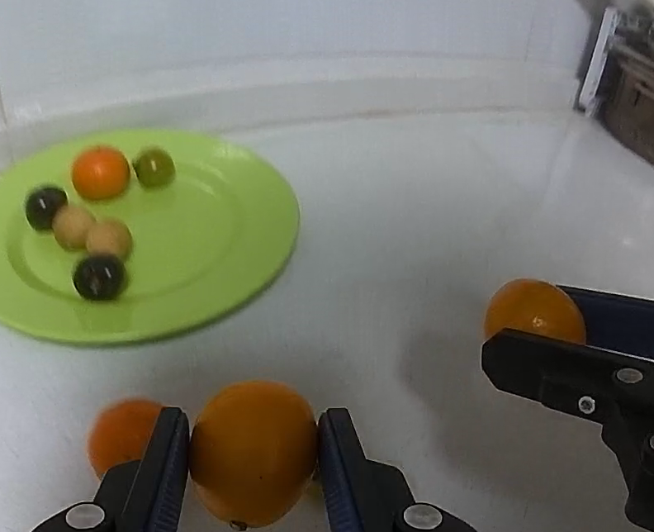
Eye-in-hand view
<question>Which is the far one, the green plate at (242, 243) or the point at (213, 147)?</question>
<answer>It's the point at (213, 147).</answer>
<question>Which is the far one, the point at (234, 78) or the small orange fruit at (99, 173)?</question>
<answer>It's the point at (234, 78).</answer>
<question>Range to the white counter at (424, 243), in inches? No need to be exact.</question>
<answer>It's 14 in away.</answer>
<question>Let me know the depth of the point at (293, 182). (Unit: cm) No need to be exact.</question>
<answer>It's about 38 cm away.</answer>
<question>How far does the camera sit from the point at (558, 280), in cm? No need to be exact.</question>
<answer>34 cm.</answer>
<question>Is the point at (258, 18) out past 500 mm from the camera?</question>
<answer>no</answer>
